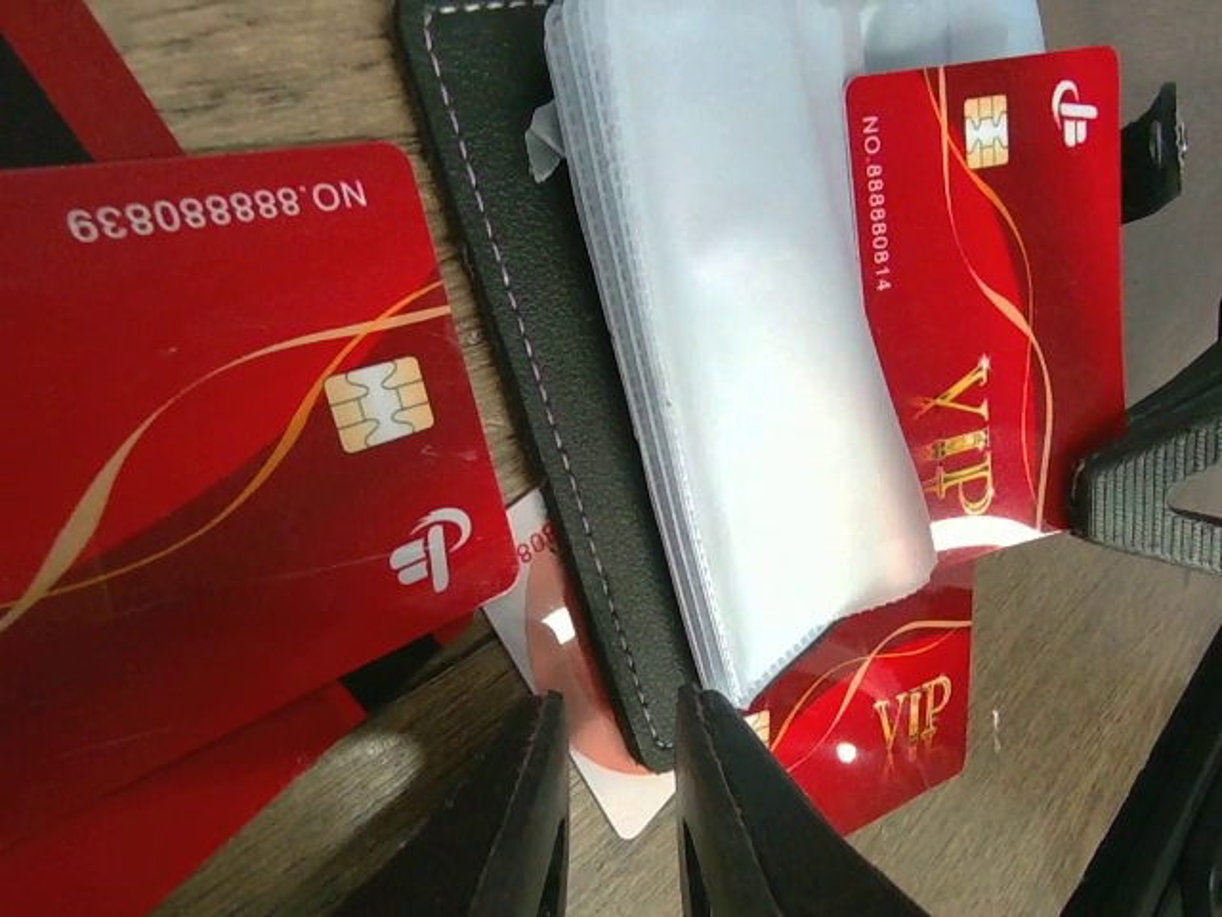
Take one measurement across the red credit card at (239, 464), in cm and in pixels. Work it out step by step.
True span: about 5.5 cm
Endpoints: (216, 157), (259, 715)
Span in the image = sqrt((259 - 216)^2 + (715 - 157)^2) = 560 px
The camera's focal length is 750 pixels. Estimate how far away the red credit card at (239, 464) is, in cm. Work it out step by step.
Depth = focal length * true span / span in the image = 750 * 5.5 / 560 = 7.4 cm
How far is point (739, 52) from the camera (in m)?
0.098
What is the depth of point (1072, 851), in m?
0.221
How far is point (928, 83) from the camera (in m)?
0.119
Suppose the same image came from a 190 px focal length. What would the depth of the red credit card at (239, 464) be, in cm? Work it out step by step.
Depth = focal length * true span / span in the image = 190 * 5.5 / 560 = 1.9 cm
